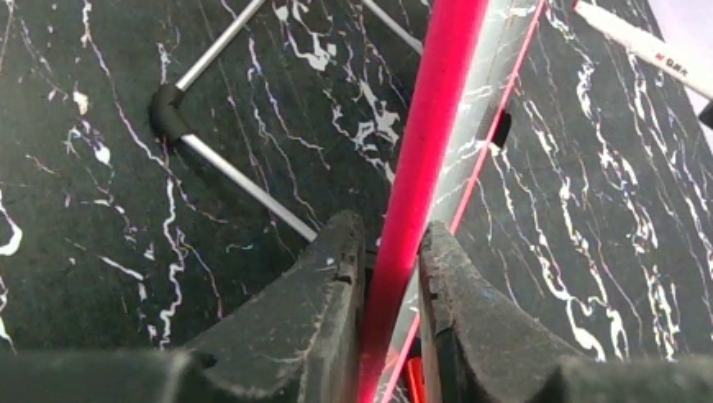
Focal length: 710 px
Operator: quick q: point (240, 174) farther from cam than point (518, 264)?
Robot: no
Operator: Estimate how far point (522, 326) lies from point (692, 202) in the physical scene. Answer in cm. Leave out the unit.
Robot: 64.9
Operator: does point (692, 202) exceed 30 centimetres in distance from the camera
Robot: yes
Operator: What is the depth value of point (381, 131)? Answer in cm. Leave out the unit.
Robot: 38.7
